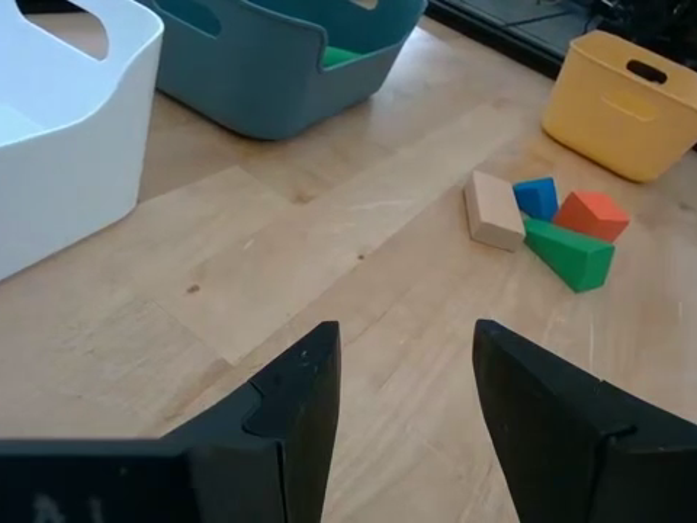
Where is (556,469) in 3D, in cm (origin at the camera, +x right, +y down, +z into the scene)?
(3.1, 3.1, 6.8)

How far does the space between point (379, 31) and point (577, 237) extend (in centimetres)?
23.1

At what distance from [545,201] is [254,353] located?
0.758 ft

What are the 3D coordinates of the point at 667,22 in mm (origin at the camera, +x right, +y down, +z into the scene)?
(374, -281, 540)

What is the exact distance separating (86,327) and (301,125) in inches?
7.05

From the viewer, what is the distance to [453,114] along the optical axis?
0.42 m

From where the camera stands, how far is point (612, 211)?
0.29 m

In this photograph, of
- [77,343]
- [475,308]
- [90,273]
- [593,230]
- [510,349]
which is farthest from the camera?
[593,230]

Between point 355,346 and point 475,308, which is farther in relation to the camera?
point 475,308

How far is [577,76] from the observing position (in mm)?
399

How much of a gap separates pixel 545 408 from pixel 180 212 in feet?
0.62

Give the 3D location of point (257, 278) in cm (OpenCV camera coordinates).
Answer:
(-3.9, 0.7, 20.4)

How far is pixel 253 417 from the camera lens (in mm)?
63

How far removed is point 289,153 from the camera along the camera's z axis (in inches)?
11.34

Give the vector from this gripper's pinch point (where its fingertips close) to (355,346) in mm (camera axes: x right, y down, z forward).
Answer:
(-10, 15, 83)

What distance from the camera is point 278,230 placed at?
9.14 inches

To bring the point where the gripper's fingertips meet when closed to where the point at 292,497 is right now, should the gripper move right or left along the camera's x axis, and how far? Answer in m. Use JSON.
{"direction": "left", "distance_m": 0.020}

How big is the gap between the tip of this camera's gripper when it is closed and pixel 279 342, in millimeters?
84

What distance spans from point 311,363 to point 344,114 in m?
0.30

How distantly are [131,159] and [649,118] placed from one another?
39.8cm

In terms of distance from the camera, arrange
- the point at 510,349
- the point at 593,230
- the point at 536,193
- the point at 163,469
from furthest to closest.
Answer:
1. the point at 536,193
2. the point at 593,230
3. the point at 510,349
4. the point at 163,469

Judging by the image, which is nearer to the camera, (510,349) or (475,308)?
(510,349)

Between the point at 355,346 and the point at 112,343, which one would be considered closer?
the point at 112,343

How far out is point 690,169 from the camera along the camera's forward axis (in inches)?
20.00

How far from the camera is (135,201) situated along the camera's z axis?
0.21 m

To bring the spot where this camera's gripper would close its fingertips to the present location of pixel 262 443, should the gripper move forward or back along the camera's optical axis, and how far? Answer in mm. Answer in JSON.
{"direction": "back", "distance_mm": 53}

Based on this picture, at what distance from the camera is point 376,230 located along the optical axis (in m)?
0.26
